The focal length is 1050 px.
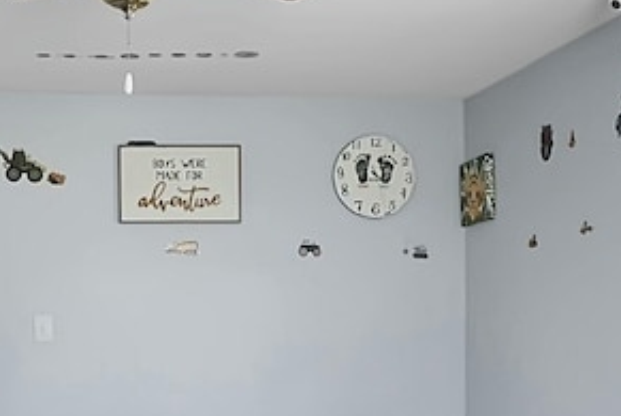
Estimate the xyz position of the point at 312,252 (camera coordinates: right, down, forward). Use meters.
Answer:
(0.01, 0.23, 5.28)

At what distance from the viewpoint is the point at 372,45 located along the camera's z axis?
14.2ft

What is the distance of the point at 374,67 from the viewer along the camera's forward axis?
4722mm

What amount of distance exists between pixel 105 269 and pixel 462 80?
194cm

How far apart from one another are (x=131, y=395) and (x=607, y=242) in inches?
93.6

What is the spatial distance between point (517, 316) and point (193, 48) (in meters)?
1.87

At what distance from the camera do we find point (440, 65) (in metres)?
4.72

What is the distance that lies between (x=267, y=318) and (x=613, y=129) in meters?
1.97

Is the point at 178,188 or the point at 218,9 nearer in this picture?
the point at 218,9

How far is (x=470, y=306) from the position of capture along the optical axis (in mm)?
5324

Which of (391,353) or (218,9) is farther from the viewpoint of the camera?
(391,353)

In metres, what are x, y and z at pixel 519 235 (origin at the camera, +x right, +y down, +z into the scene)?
(0.92, 0.13, 4.77)

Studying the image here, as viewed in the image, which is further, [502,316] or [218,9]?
[502,316]

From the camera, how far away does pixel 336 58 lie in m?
4.53

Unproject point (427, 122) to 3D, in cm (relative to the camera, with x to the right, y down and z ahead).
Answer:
(59, -43, 544)

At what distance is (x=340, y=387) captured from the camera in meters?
5.26

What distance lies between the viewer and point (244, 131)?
5.27m

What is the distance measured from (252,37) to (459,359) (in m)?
2.13

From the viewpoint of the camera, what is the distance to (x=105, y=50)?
4274 millimetres

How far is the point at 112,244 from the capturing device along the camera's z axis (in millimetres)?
5120

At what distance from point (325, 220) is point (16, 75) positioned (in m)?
1.68
